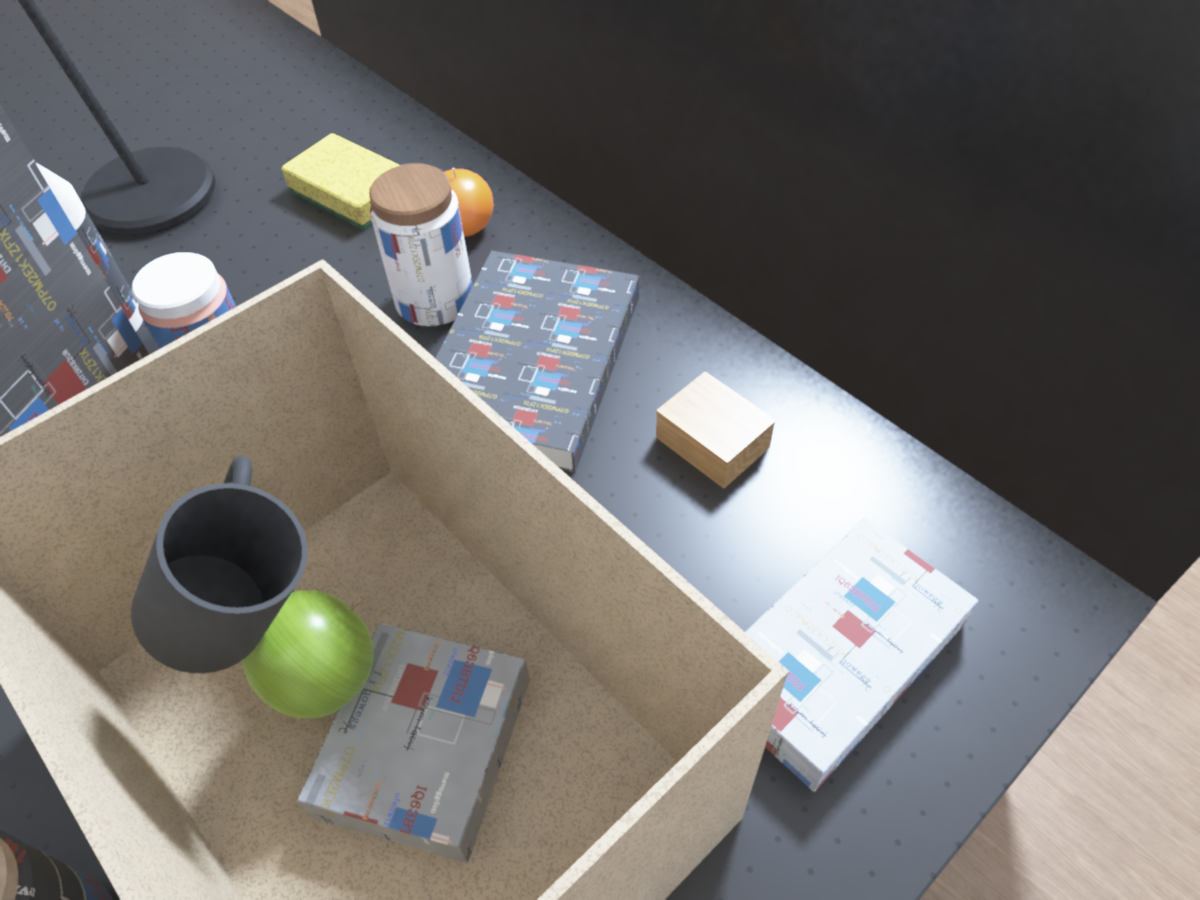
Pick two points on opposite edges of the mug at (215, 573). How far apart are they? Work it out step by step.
Actual size ≈ 10.9 cm
Endpoints: (158, 660), (268, 493)
Apparent size = √((268 - 158)² + (660 - 493)²) = 200 px
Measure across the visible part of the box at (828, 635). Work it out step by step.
Actual size ≈ 9.7 cm
Endpoints: (783, 595), (897, 697)
Apparent size = √((897 - 783)² + (697 - 595)²) = 153 px
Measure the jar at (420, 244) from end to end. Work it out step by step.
Actual size ≈ 14.1 cm
Endpoints: (405, 164), (435, 325)
Apparent size = √((435 - 405)² + (325 - 164)²) = 164 px
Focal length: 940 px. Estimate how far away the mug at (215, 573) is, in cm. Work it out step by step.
Distance from the camera = focal length × actual size / apparent size = 940 × 10.9 / 200 = 51.2 cm
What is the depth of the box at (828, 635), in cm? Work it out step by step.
Distance from the camera = focal length × actual size / apparent size = 940 × 9.7 / 153 = 59.6 cm
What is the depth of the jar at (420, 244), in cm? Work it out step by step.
Distance from the camera = focal length × actual size / apparent size = 940 × 14.1 / 164 = 80.8 cm
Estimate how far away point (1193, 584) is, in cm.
154.8
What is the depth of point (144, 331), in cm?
86.6
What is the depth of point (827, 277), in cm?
103.7
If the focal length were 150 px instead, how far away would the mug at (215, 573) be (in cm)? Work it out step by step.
Distance from the camera = focal length × actual size / apparent size = 150 × 10.9 / 200 = 8.2 cm
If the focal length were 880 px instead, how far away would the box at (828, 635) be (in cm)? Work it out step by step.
Distance from the camera = focal length × actual size / apparent size = 880 × 9.7 / 153 = 55.8 cm
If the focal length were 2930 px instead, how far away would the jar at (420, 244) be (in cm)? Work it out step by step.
Distance from the camera = focal length × actual size / apparent size = 2930 × 14.1 / 164 = 251.9 cm
